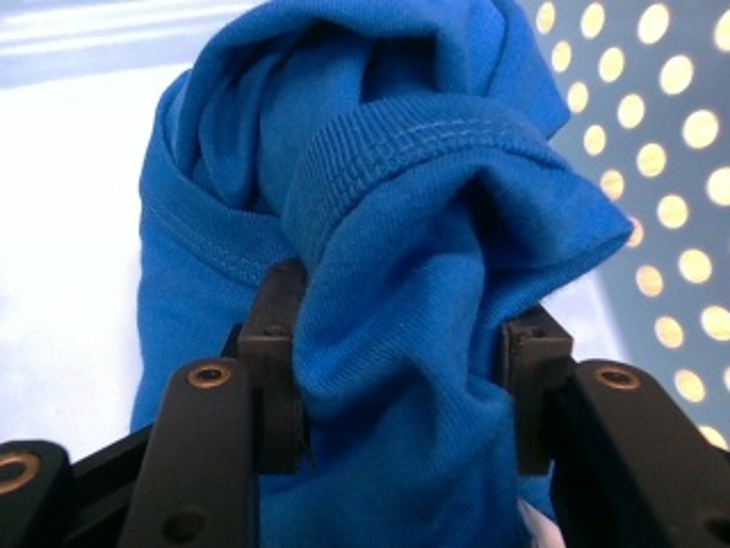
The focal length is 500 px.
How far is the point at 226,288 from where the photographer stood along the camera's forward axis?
0.100 meters

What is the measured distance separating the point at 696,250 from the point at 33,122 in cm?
19.4

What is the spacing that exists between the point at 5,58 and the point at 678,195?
0.670 ft

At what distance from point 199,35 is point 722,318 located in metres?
0.177

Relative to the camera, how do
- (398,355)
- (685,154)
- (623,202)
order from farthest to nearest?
(623,202) → (685,154) → (398,355)

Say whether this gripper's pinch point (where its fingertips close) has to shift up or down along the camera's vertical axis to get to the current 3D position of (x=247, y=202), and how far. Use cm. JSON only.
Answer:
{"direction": "up", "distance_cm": 2.1}

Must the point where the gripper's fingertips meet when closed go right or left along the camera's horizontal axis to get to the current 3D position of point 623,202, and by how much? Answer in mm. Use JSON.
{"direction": "right", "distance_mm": 71}

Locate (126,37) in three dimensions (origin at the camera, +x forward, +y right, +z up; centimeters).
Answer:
(16.2, -8.0, 8.0)

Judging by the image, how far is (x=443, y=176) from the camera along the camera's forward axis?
66 millimetres

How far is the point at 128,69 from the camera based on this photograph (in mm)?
160

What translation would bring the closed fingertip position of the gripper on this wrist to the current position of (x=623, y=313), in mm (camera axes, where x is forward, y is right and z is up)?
(42, 75, -5)

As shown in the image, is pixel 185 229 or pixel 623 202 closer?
pixel 185 229

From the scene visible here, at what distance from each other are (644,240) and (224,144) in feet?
0.388

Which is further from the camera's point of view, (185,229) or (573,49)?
(573,49)

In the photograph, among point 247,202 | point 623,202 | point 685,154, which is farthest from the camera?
point 623,202

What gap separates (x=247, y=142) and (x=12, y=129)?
11.1 cm

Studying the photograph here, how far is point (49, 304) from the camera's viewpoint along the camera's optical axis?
138mm

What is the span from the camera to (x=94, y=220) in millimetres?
146

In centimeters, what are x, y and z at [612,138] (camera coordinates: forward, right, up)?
(14.7, 7.2, 4.0)

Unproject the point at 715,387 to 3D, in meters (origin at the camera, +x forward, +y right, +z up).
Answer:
(0.131, 0.090, -0.029)

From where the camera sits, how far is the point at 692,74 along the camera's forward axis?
12.1cm

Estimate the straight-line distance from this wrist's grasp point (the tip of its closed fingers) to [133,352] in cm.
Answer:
7.6

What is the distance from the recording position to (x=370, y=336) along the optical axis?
0.233ft

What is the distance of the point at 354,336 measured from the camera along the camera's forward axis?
7.2 cm

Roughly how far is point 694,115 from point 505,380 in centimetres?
8.9

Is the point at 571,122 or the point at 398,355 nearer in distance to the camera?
the point at 398,355

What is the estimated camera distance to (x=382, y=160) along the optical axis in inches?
2.63
